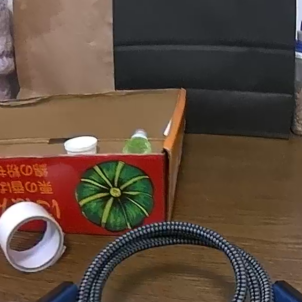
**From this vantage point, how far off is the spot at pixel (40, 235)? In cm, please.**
27cm.

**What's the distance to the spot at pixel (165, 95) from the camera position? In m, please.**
0.44m.

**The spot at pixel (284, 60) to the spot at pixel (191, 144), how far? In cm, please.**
17cm.

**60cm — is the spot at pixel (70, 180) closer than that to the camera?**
Yes.

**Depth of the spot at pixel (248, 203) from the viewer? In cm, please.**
30cm.

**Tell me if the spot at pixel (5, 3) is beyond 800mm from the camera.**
No.

